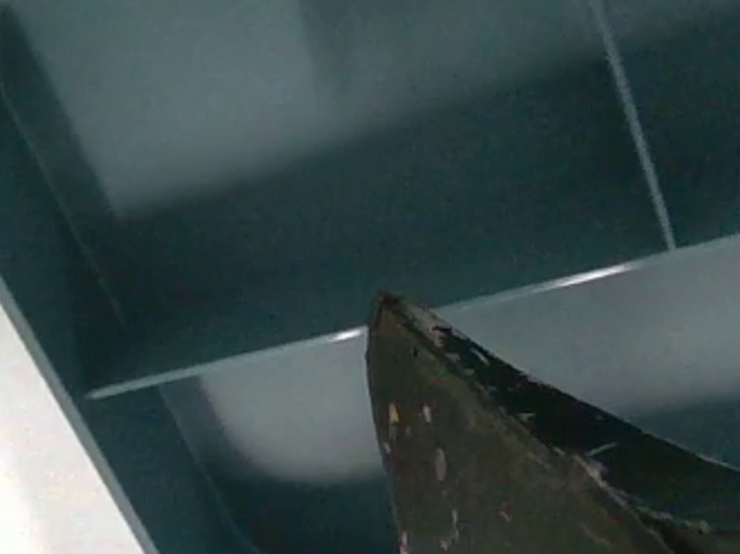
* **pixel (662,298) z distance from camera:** 7 inches.
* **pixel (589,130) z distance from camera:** 7 inches.
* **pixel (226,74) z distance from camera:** 7 inches.
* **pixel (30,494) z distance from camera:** 9 inches.
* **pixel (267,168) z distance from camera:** 7 inches.
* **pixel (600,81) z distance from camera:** 6 inches.
